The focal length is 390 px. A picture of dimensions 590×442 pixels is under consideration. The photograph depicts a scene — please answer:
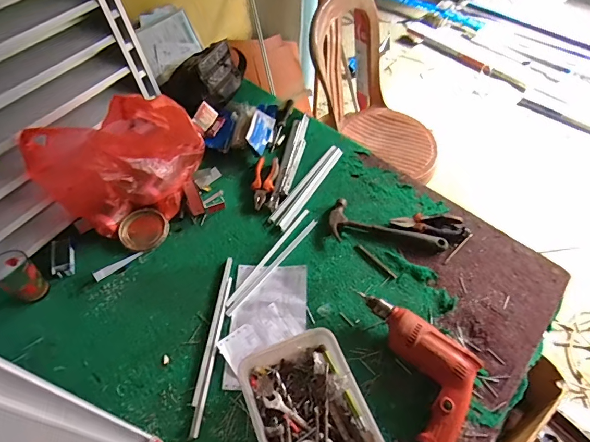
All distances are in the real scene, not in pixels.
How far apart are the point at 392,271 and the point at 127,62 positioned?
694 mm

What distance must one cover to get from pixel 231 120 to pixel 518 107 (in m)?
1.887

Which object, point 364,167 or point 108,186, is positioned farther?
point 364,167

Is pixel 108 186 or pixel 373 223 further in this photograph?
pixel 373 223

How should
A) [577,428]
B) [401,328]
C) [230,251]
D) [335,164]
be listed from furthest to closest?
[577,428], [335,164], [230,251], [401,328]

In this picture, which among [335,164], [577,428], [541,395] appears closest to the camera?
[335,164]

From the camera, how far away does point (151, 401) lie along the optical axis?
0.641 meters

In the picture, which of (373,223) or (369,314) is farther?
(373,223)

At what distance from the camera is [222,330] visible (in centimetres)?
70.8

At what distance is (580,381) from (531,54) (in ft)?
6.100

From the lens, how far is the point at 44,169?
28.38 inches

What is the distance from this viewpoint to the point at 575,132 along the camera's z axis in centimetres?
207.1

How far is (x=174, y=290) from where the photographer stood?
757 millimetres

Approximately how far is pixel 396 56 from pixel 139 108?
6.988 feet

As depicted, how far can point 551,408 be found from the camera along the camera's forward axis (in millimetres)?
1065

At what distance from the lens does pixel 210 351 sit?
68.3cm

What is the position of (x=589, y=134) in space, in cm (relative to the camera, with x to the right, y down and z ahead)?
(154.6, -45.6, 206.6)

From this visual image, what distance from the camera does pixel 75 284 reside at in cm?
75.6

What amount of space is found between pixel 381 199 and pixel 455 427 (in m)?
0.477

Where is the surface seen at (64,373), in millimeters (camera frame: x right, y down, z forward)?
(-388, 258, 663)

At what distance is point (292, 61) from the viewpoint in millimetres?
1554

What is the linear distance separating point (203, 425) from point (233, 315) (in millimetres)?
184

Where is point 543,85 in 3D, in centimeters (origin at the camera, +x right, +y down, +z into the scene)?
(140.6, -76.7, 222.1)
